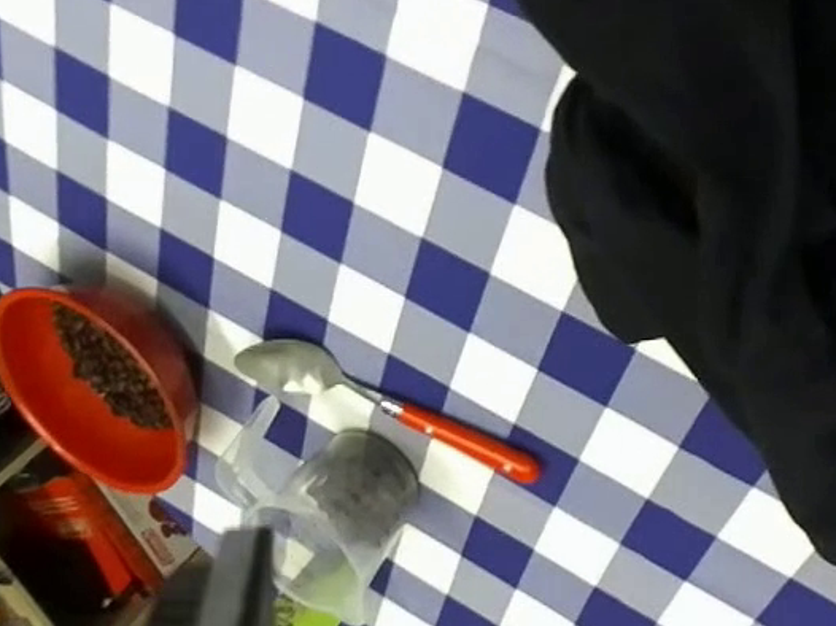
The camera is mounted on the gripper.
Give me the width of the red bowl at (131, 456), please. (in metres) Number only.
0.155

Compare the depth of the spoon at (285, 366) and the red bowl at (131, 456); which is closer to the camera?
spoon

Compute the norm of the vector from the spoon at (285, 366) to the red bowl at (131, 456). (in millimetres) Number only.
178

